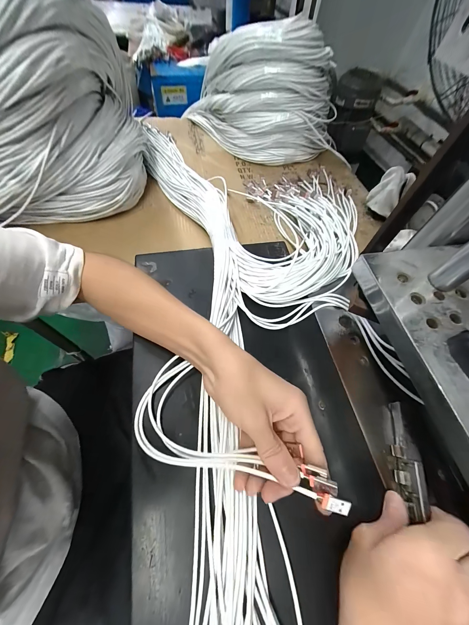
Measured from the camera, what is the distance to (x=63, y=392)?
0.468 meters

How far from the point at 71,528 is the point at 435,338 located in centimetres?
52.7

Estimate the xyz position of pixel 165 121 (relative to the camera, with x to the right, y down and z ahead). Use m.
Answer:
(-0.205, -0.569, 0.698)

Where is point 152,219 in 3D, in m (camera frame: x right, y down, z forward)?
(-0.170, -0.193, 0.484)

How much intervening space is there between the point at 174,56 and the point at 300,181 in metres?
0.907

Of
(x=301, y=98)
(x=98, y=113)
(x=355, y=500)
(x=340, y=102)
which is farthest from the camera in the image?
(x=340, y=102)

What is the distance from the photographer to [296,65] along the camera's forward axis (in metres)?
0.437

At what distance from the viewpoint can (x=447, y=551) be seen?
0.582ft

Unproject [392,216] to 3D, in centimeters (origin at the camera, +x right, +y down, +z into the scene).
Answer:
(22.8, -13.9, 33.8)

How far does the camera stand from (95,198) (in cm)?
42.9

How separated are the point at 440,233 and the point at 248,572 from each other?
0.402 m

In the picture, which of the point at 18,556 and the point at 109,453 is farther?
the point at 109,453

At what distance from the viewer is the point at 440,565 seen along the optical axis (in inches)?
6.76

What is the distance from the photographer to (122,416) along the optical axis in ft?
1.605

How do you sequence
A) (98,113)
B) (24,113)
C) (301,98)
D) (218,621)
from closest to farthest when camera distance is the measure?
(218,621), (24,113), (98,113), (301,98)

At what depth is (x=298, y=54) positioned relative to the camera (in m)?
0.422

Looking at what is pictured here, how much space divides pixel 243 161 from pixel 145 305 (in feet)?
1.724

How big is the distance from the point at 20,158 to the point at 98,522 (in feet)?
1.937

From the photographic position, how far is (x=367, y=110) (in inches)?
45.37

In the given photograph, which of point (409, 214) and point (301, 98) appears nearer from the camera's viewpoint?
point (409, 214)

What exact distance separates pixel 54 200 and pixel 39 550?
0.537m

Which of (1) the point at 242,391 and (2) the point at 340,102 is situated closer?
(1) the point at 242,391

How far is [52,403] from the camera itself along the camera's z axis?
1.332 ft
